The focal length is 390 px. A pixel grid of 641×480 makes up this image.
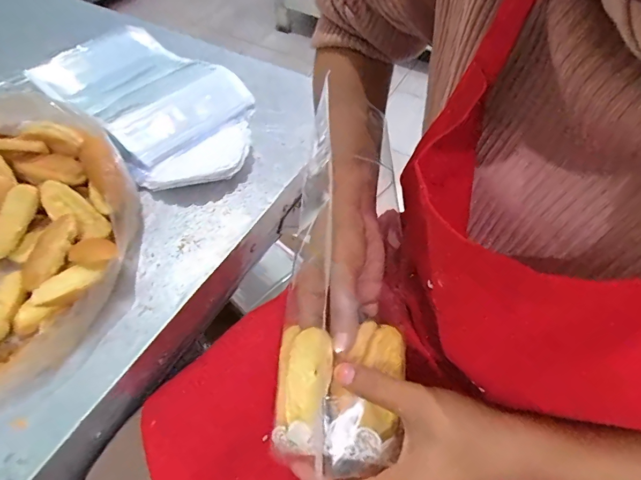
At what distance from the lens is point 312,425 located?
28.1 cm

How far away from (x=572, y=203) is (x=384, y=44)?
22.4 centimetres

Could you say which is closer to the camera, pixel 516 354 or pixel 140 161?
pixel 516 354

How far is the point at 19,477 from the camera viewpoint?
1.032ft

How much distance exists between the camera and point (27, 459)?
0.32 meters

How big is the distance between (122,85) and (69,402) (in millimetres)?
453

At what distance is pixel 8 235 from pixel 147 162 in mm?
170

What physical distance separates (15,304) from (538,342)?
1.473 ft

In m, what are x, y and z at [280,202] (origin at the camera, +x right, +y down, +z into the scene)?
(-0.053, -0.048, 0.509)

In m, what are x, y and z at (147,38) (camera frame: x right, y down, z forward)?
(-0.306, -0.355, 0.691)

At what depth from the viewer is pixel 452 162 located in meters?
0.22

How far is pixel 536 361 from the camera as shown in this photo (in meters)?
0.21

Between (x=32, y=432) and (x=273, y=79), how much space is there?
21.45 inches

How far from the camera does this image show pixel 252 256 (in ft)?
1.65

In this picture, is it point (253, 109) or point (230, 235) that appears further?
point (253, 109)

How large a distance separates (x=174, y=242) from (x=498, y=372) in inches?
14.20

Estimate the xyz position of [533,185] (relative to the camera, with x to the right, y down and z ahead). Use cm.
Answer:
(12.6, -3.2, 23.2)

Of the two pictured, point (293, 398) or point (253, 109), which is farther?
point (253, 109)

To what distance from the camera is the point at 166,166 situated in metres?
0.52

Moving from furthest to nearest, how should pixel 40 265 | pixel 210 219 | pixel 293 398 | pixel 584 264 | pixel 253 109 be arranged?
pixel 253 109
pixel 210 219
pixel 40 265
pixel 293 398
pixel 584 264

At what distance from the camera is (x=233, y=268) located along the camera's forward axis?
1.518 ft

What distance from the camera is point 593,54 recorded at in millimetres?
173

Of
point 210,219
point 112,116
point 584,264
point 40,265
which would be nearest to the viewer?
point 584,264
